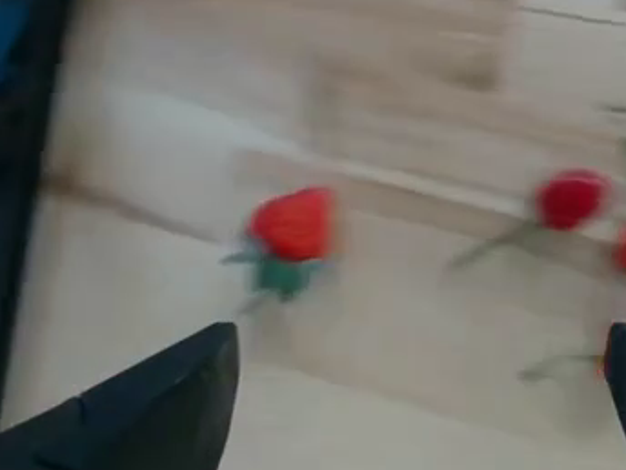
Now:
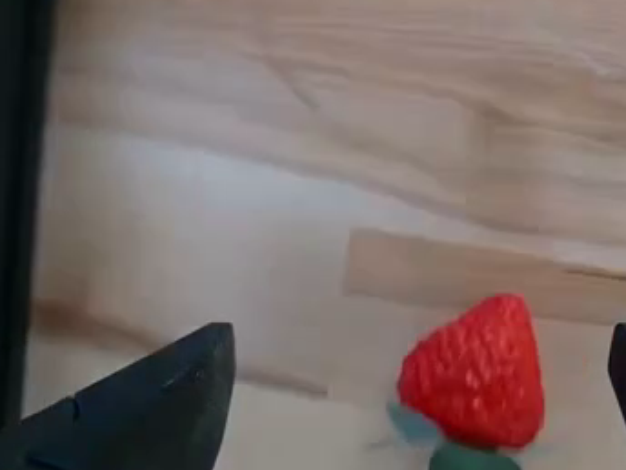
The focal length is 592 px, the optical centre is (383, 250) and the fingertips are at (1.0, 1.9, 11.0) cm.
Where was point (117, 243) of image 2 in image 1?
[101, 142]
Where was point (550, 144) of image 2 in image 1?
[354, 109]
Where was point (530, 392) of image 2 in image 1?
[321, 235]
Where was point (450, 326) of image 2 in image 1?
[283, 200]
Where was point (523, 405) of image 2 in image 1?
[315, 241]
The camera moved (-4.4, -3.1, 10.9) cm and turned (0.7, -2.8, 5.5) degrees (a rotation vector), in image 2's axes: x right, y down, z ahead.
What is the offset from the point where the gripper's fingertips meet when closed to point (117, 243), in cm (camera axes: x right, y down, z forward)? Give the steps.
Match in image 1: (101, 142)
Lens distortion: small
With the camera's turn undone = (101, 142) rotated by (-0.7, 2.8, -5.5) degrees = (128, 177)
Disparity in y = 177 - 243 = -66 px
Pixels from centre = 177 - 250 = -73 px
Depth = (focal length * move down - pixels from centre * move ahead) / disparity = (592 * (-3.1) - (-73) * 10.9) / (-66) = (-1835.2 - (-795.7)) / (-66) = -1039.5 / (-66) = 15.8 cm
Right of the camera = (x - centre x) * depth / focal length = (117 - 383) * 15.8 / 592 = -7.1 cm
Down from the camera = (y - centre y) * depth / focal length = (243 - 250) * 15.8 / 592 = -0.2 cm
From the fingertips = (right, down, depth) - fingertips = (-7.1, -0.2, 15.8) - (1.0, 1.9, 11.0) = (-8.1, -2.1, 4.8) cm
Between the fingers? no
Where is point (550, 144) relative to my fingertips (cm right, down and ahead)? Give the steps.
Match in image 1: (354, 109)
Lens distortion: small
With the camera's turn undone = (354, 109) rotated by (-0.7, 2.8, -5.5) degrees = (370, 119)
Disparity in x = 370 - 550 = -180 px
Pixels from centre = 370 - 383 = -13 px
Depth = (focal length * move right - pixels from centre * move ahead) / disparity = (592 * (-4.4) - (-13) * 10.9) / (-180) = (-2604.8 - (-141.7)) / (-180) = -2463.1 / (-180) = 13.7 cm
Right of the camera = (x - centre x) * depth / focal length = (550 - 383) * 13.7 / 592 = 3.9 cm
Down from the camera = (y - centre y) * depth / focal length = (144 - 250) * 13.7 / 592 = -2.5 cm
From the fingertips = (right, down, depth) - fingertips = (3.9, -2.5, 13.7) - (1.0, 1.9, 11.0) = (2.9, -4.4, 2.7) cm
Between the fingers? no
